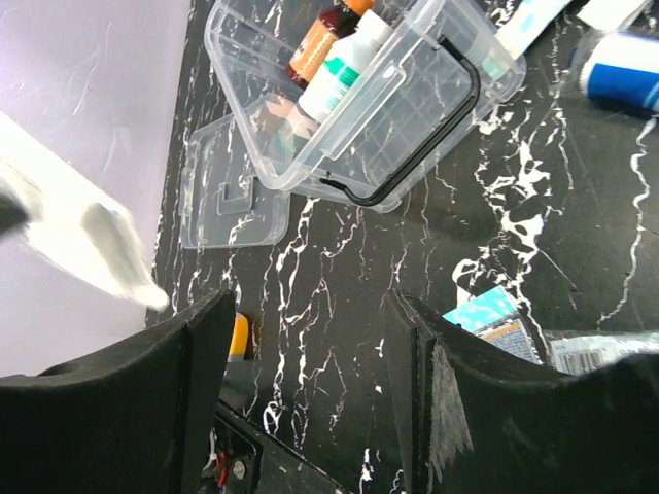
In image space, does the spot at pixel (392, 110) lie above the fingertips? yes
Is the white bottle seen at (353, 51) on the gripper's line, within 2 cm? no
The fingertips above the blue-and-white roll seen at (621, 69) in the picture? no
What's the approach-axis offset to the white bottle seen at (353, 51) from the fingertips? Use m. 0.267 m
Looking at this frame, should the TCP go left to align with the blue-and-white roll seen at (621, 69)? no
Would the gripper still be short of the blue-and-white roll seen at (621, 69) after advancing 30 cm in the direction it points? no
